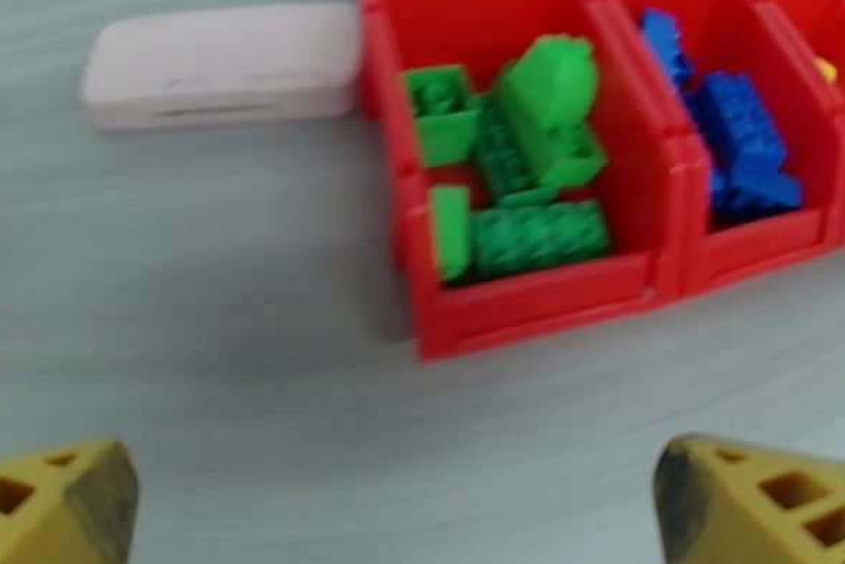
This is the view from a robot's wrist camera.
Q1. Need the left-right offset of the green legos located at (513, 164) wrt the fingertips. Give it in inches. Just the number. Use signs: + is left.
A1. -2.4

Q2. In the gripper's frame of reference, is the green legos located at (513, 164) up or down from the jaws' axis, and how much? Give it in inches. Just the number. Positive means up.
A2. -1.3

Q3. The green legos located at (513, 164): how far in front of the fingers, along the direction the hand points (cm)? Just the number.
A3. 19.8

